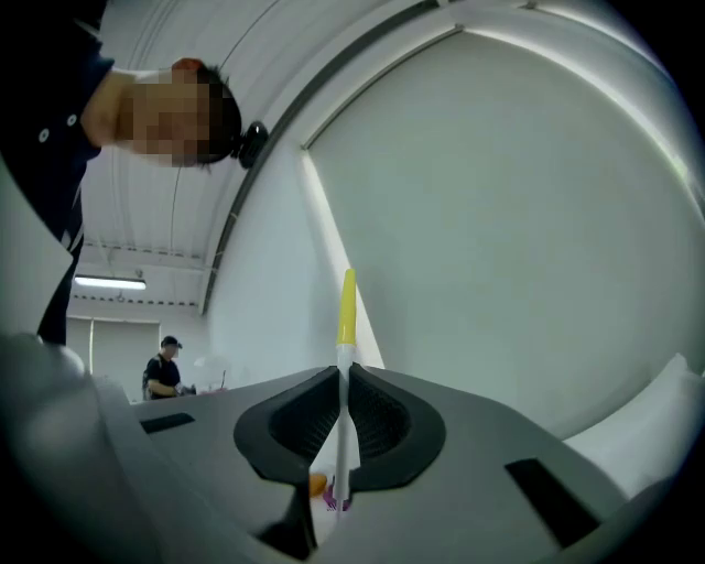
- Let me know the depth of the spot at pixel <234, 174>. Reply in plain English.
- Roughly 110.7 centimeters from the viewpoint.
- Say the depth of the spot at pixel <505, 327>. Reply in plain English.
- Somewhere near 25.8 centimeters.
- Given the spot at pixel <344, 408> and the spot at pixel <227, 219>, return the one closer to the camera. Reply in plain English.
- The spot at pixel <344, 408> is closest.
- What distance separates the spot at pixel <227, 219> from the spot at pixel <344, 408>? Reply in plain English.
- Best guess: 196.3 centimeters.
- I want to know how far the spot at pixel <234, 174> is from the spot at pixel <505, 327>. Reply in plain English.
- About 186.2 centimeters, straight-line.
